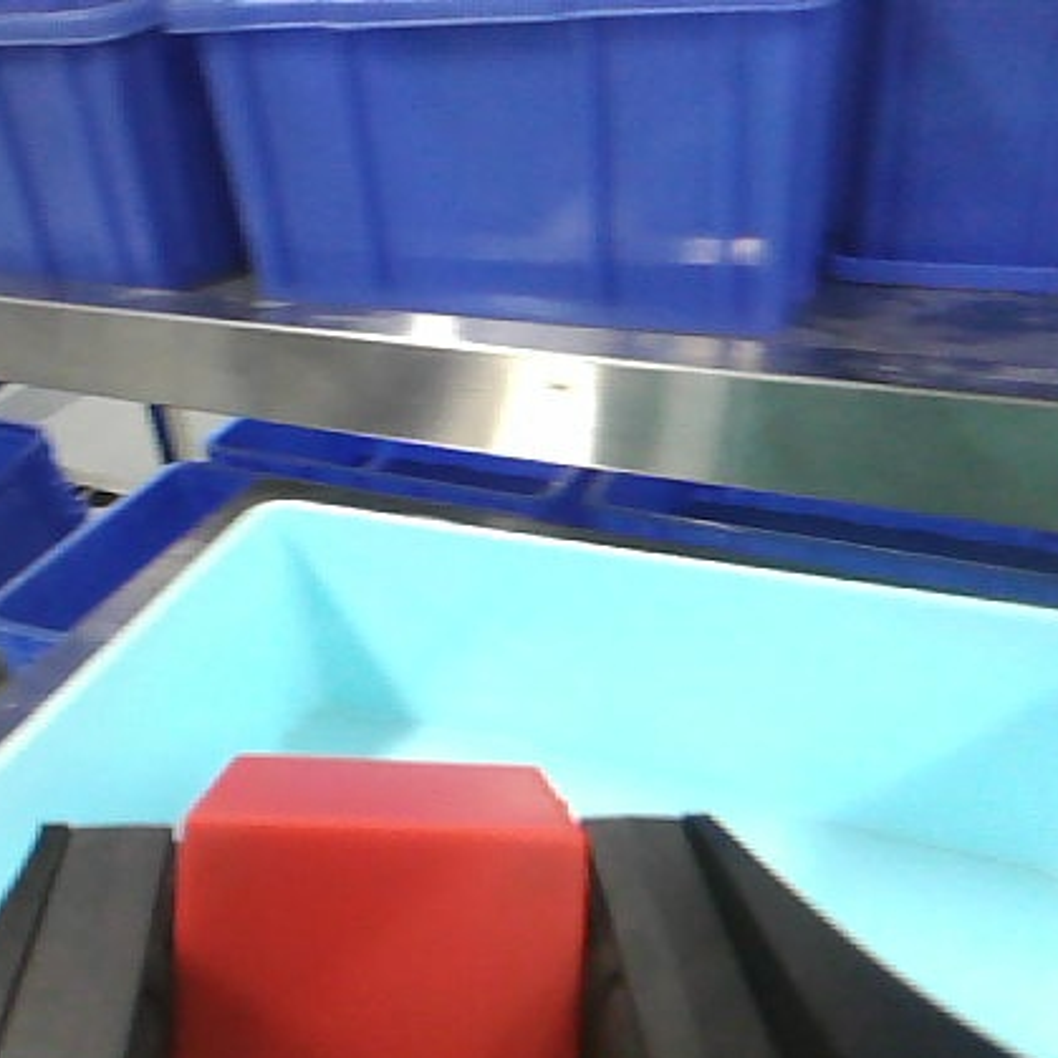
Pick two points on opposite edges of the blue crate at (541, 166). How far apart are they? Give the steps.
Actual size ~ 31.7 cm
Edges: (233, 166), (829, 166)
Apparent size = 829 - 233 = 596 px
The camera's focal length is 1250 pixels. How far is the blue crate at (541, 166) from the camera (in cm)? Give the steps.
Distance = focal length * actual size / apparent size = 1250 * 31.7 / 596 = 66.5 cm
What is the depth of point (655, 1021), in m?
0.089
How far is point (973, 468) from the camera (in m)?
0.515
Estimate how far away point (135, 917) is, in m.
0.094
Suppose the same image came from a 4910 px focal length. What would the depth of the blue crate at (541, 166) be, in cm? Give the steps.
Distance = focal length * actual size / apparent size = 4910 * 31.7 / 596 = 261.2 cm
